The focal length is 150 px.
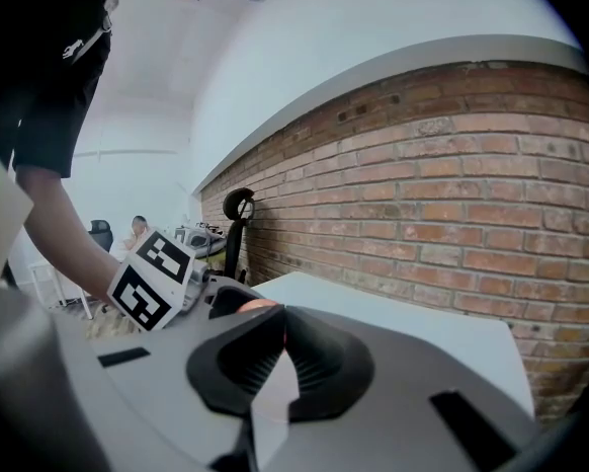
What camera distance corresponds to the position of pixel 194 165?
152.7 centimetres

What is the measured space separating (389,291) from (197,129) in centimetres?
224.1

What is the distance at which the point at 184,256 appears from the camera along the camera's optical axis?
151mm

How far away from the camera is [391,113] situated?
0.336 m

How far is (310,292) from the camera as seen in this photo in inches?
20.18

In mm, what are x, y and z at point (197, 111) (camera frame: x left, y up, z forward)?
(1229, 1573, 1437)

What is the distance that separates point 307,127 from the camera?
55.6 cm

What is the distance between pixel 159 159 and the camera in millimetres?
1552

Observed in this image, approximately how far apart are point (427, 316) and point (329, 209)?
17.83 inches

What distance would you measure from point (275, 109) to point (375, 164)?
41.6cm

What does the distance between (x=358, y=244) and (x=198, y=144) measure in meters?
1.837

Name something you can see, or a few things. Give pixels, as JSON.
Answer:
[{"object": "apple", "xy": [250, 305]}]

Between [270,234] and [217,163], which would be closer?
[270,234]

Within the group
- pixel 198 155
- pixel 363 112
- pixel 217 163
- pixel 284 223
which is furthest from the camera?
pixel 198 155

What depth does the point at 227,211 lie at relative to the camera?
24.47 inches

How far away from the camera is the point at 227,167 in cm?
116.4

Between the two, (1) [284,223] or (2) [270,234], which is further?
(2) [270,234]

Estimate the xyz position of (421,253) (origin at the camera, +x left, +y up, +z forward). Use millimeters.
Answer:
(-344, -49, 347)
